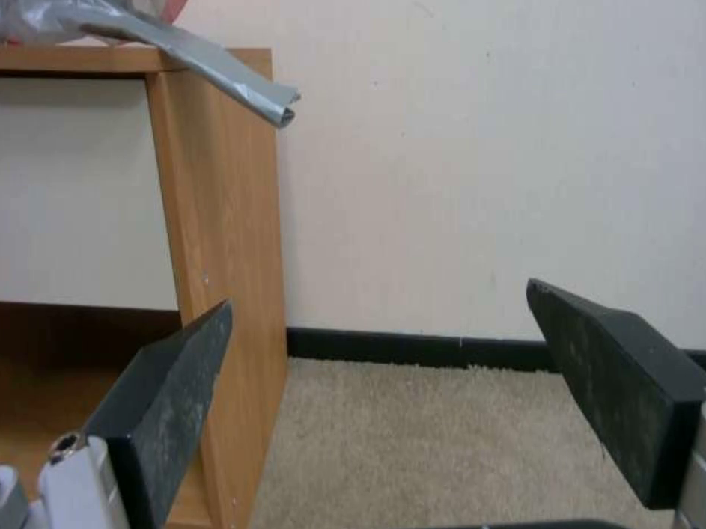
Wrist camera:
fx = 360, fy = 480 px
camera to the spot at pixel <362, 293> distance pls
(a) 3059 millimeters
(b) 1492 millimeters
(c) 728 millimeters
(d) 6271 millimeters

c

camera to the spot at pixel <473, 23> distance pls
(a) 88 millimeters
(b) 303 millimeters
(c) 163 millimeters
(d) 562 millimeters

d

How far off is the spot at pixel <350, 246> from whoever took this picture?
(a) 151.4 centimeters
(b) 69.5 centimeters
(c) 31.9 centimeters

b

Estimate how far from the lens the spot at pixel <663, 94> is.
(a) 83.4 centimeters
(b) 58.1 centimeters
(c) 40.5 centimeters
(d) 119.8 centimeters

b

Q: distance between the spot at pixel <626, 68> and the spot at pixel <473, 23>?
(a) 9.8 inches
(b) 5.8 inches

a

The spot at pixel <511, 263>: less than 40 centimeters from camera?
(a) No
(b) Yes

a

